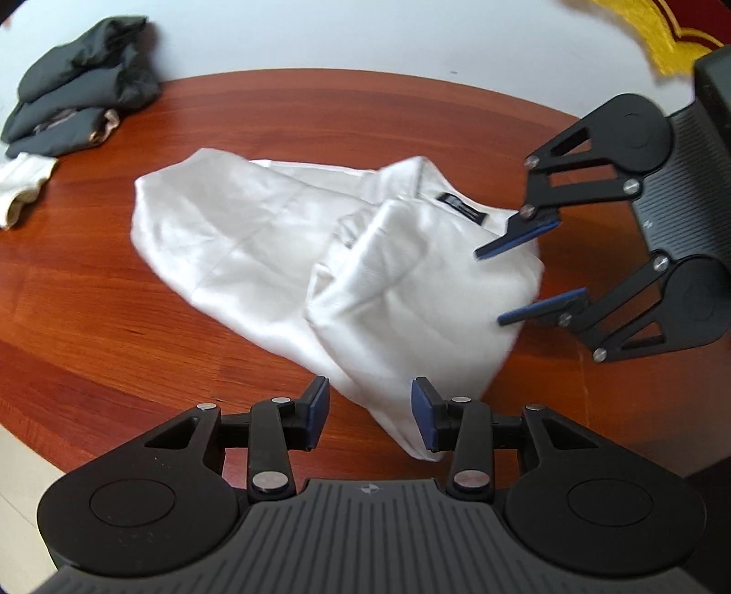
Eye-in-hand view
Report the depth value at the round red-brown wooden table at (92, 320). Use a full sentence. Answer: Looking through the camera, the round red-brown wooden table at (92, 320) is about 226mm away.
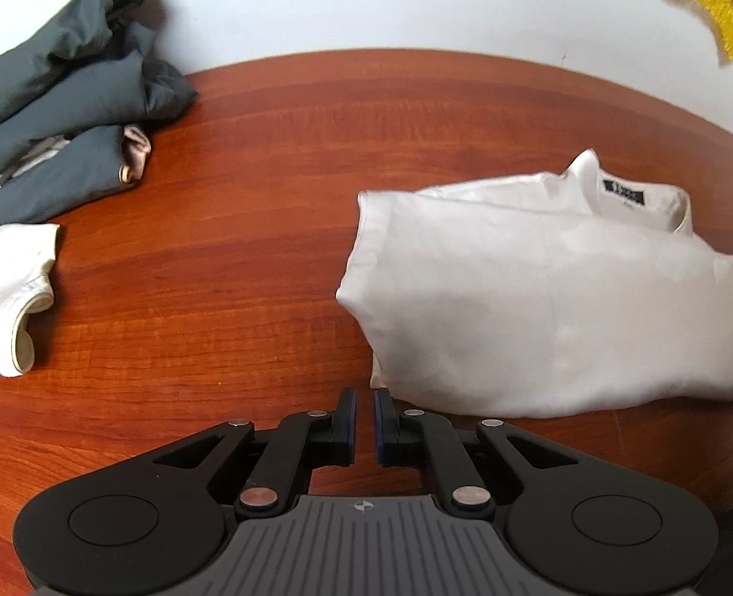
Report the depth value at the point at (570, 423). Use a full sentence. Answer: Looking through the camera, the point at (570, 423) is about 196mm away.
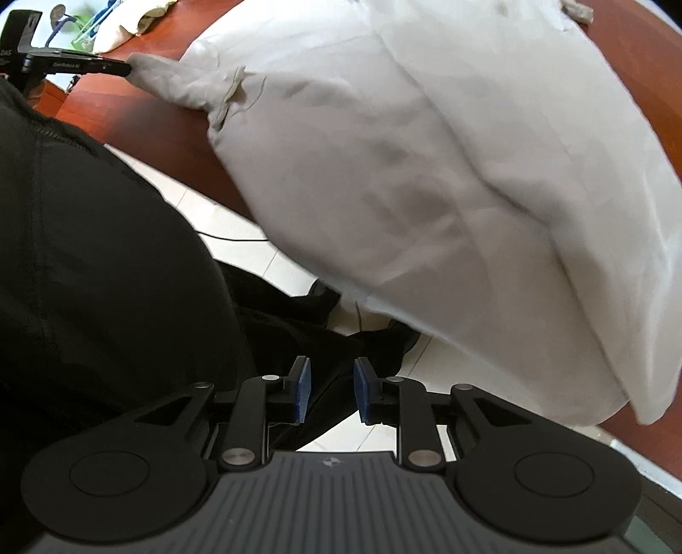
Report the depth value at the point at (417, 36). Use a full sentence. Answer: Looking through the camera, the point at (417, 36) is about 221mm away.
